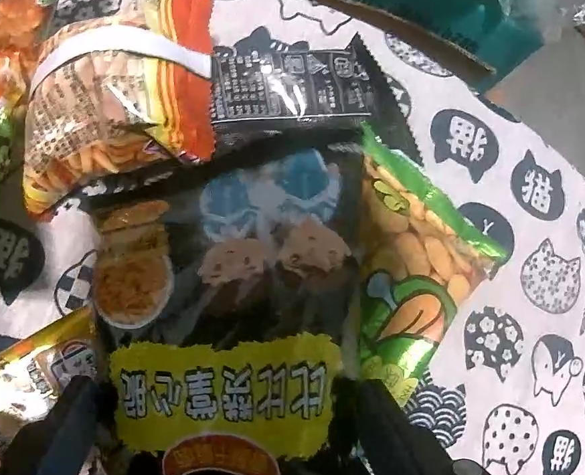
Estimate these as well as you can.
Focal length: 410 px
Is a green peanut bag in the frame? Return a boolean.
True

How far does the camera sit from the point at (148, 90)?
119 millimetres.

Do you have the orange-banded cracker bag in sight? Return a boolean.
True

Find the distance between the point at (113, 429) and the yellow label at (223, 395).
35 millimetres.

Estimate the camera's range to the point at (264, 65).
156 millimetres.

